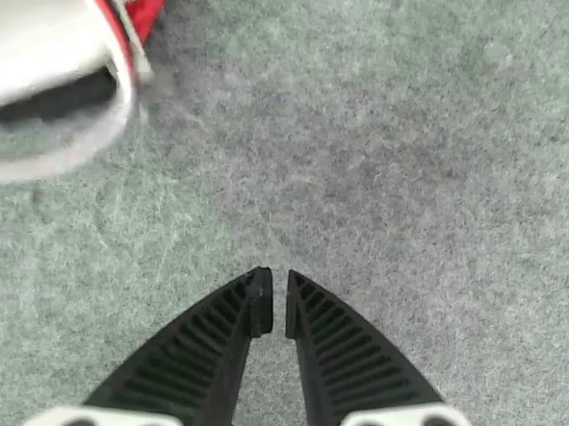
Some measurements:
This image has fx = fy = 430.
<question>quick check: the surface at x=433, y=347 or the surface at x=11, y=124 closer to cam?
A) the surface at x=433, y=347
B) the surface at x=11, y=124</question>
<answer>B</answer>
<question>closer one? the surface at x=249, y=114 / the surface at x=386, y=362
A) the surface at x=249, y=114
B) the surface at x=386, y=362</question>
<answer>B</answer>
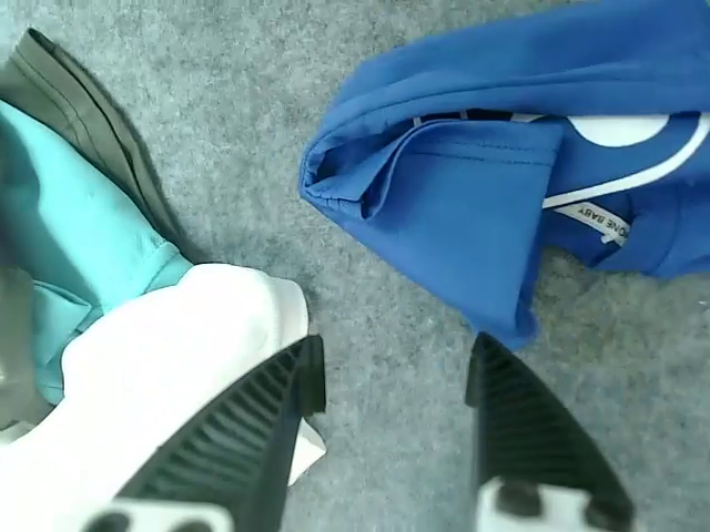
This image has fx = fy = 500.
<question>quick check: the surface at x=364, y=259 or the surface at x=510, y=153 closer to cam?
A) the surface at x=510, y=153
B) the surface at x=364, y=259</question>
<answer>A</answer>
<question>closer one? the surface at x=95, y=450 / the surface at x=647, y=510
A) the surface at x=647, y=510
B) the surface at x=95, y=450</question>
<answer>B</answer>
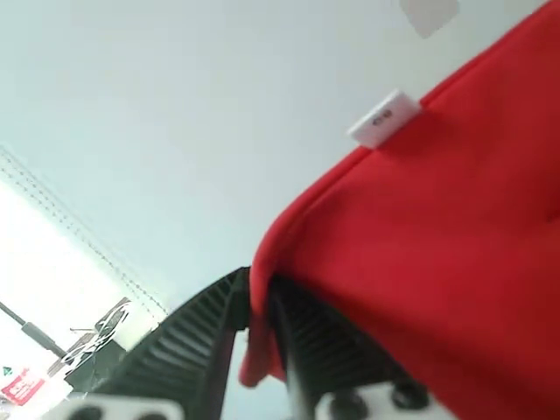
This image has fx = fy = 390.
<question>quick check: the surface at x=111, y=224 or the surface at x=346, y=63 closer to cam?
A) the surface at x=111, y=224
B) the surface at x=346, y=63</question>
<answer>B</answer>
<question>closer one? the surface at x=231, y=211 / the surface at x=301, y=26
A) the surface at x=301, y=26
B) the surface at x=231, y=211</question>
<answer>A</answer>
